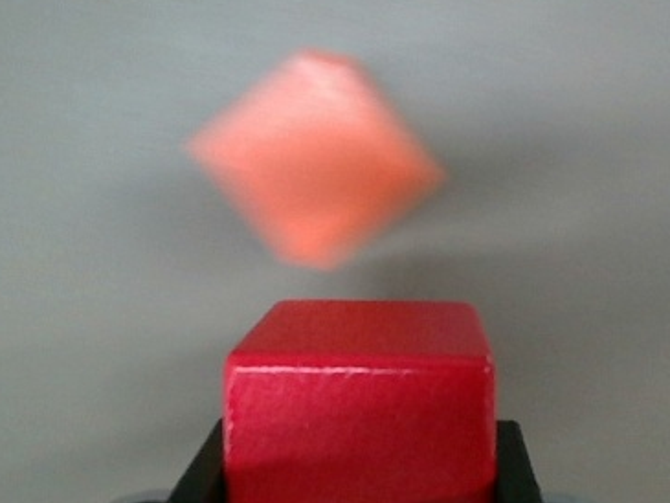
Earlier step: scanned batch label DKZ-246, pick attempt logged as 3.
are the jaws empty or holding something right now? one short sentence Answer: The jaws are holding a block.
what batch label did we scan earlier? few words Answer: Batch label DKZ-246
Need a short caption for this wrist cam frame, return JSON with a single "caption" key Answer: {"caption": "Wrist camera view of a red block in the gripper with a blurry orange object beyond it"}
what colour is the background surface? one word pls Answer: Grey
Report the depth value at the red cube @ x=357, y=474. Answer: 0.135 m
